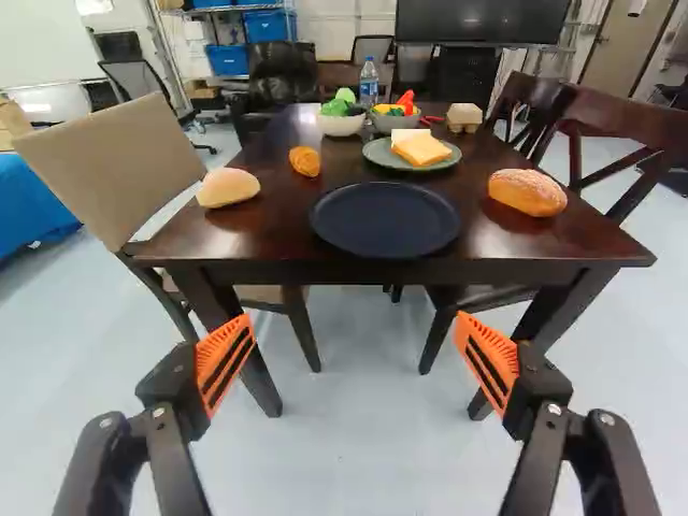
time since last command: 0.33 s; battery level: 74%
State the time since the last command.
The time since the last command is 0.33 s.
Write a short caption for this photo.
Two orange-tipped grippers face a dark wooden table set with food items.
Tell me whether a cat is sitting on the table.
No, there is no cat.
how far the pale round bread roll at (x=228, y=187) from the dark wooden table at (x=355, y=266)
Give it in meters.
0.283
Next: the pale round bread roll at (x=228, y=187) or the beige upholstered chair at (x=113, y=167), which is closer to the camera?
pale round bread roll
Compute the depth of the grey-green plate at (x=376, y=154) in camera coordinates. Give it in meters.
0.687
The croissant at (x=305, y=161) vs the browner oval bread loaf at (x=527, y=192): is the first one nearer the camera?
No.
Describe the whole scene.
A dark wooden table holds bread, plates, bowls and a bottle, with several chairs around it. Two grippers with orange fingers reach in from the bottom of the view. Behind the table are a large dark screen, shelving with blue bins and more chairs.
